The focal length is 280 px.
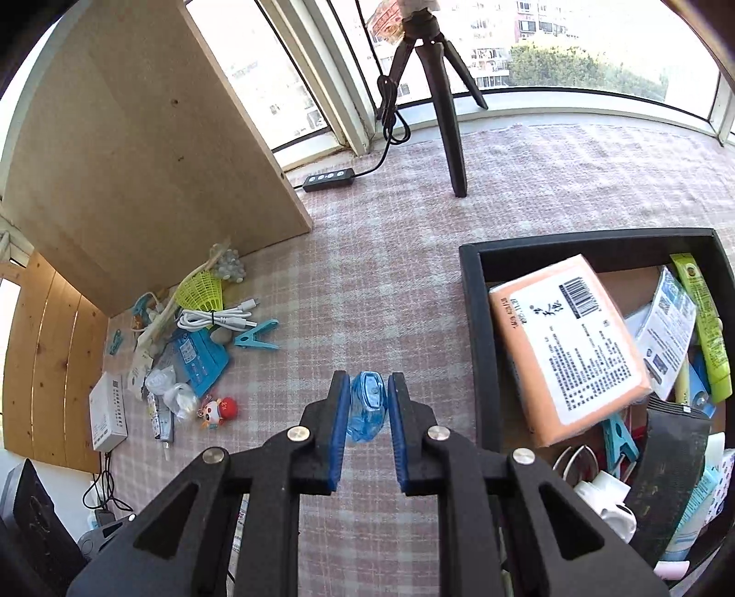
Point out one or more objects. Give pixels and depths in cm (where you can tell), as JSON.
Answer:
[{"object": "black storage tray", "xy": [483, 348], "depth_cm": 16.4}, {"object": "small clear blue plastic bottle", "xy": [366, 406]}]

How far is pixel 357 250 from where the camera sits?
0.28 m

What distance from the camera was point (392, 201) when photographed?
0.29m

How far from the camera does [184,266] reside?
337 mm

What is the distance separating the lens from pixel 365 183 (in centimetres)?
31.2

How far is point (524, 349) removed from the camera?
0.15 m

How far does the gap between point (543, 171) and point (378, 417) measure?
307mm

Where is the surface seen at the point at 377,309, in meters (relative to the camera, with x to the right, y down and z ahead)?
(0.008, 0.003, 0.249)

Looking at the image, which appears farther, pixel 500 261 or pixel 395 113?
pixel 395 113

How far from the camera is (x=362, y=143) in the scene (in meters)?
0.32

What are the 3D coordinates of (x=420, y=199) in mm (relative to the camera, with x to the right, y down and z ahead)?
(54, -111, 280)

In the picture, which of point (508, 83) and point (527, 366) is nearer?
point (527, 366)

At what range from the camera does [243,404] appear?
25.6 cm

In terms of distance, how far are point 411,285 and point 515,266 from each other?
93 mm

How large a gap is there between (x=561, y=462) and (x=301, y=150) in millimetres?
460

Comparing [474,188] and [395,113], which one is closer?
[395,113]

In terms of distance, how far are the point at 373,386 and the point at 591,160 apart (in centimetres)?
36.3

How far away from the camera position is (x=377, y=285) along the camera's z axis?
0.846 feet
